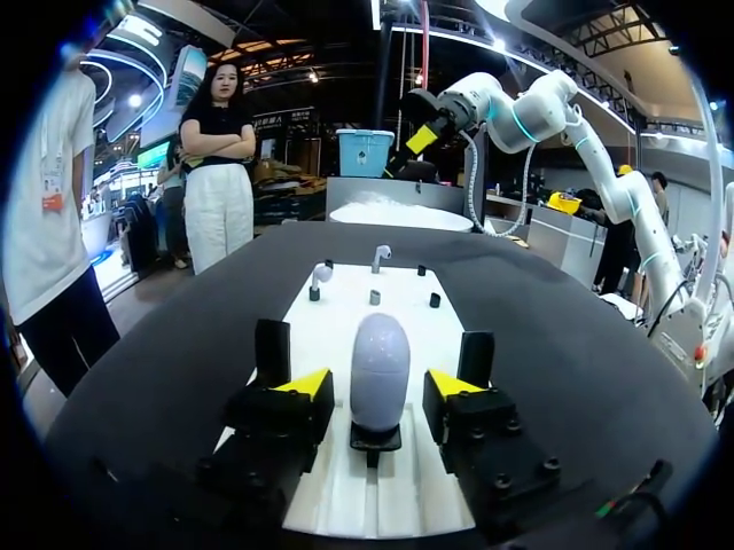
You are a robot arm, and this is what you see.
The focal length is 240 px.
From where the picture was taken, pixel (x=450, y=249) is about 18.8 in away.
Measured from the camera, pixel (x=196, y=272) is 32.5 in away.
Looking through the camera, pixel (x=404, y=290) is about 10.4 in away.
